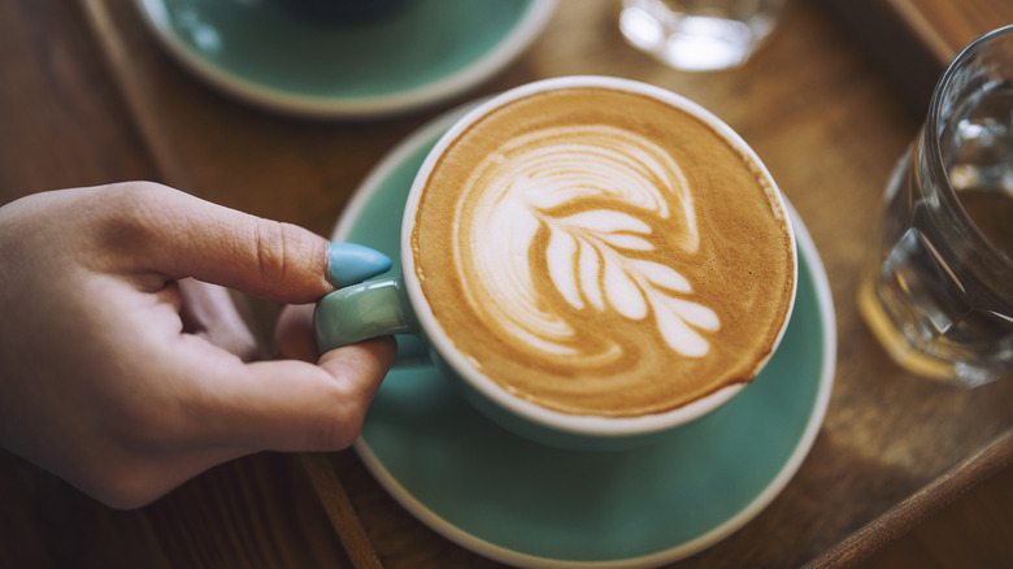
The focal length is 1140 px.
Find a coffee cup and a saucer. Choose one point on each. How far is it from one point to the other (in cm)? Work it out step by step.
Coffee cup: at (587, 264), depth ≈ 31.3 cm
Saucer: at (587, 485), depth ≈ 33.1 cm
Offset across the image ≈ 6.4 cm
Depth offset = 33.1 - 31.3 = 1.8 cm
Total distance = sqrt(offset across the image^2 + depth offset^2) = sqrt(6.4^2 + 1.8^2) = 6.6 cm
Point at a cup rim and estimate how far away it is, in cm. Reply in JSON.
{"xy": [499, 391], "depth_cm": 29.3}
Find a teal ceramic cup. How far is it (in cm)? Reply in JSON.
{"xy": [459, 365], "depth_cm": 29.6}
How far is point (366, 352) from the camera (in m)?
0.314
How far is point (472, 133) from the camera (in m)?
0.329
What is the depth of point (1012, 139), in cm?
37.8
